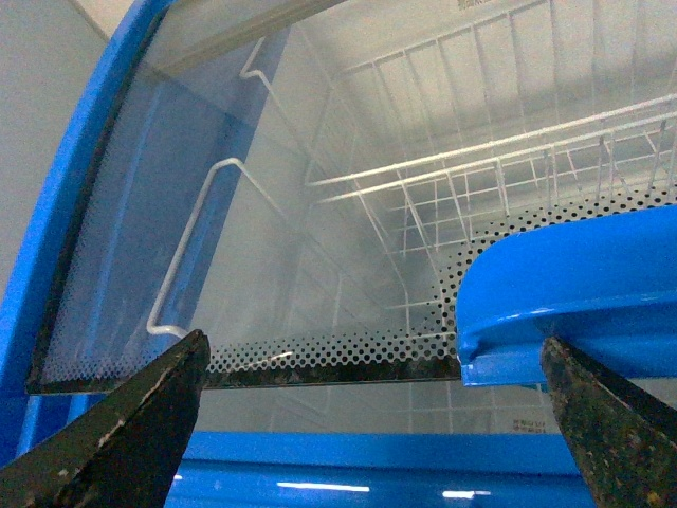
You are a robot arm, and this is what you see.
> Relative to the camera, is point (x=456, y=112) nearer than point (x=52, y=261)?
no
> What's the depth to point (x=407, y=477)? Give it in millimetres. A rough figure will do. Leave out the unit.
149
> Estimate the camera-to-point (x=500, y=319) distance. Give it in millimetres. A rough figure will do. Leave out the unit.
96
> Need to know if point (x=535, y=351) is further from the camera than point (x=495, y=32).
no
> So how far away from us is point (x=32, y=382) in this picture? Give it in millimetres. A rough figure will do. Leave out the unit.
211
